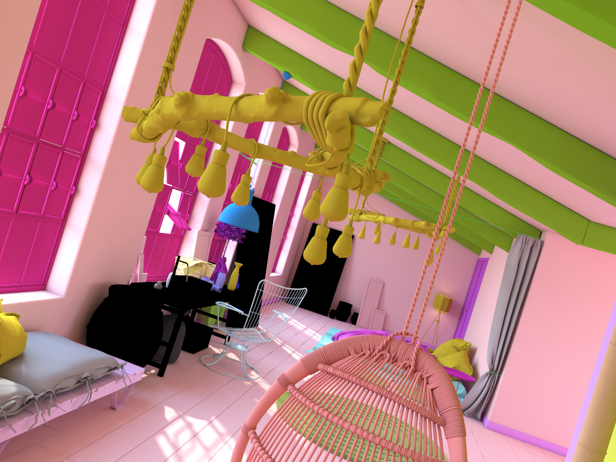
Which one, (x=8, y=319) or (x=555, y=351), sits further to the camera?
(x=555, y=351)

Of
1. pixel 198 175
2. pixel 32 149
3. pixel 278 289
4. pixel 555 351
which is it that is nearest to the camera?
pixel 198 175

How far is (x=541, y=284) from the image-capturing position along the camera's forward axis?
7514 mm

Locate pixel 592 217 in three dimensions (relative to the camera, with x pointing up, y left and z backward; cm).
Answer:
(21, -305, -572)

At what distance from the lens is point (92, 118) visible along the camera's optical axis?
4.59 metres

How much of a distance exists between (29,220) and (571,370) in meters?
6.95

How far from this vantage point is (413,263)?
13.7 m

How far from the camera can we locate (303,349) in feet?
29.2

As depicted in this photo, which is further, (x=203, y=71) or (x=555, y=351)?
(x=555, y=351)

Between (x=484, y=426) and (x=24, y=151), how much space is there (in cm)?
675

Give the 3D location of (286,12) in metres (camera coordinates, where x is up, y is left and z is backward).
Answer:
(1.87, 0.18, -4.45)

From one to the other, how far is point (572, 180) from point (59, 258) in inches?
168

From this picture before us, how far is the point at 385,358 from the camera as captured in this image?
1805mm

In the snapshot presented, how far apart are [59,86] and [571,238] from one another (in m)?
5.28

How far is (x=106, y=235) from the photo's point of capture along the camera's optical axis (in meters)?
4.96

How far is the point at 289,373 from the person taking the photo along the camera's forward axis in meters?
1.82

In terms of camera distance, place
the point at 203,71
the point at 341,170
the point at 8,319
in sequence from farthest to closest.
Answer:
the point at 203,71, the point at 8,319, the point at 341,170

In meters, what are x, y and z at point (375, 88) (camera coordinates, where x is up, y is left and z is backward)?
(1.66, -0.76, -5.98)

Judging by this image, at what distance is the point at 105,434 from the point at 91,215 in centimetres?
182

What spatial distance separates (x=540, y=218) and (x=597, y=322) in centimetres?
243

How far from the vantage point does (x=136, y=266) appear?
20.0 feet

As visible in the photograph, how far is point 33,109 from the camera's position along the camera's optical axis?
3.91m

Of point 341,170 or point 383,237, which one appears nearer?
point 341,170
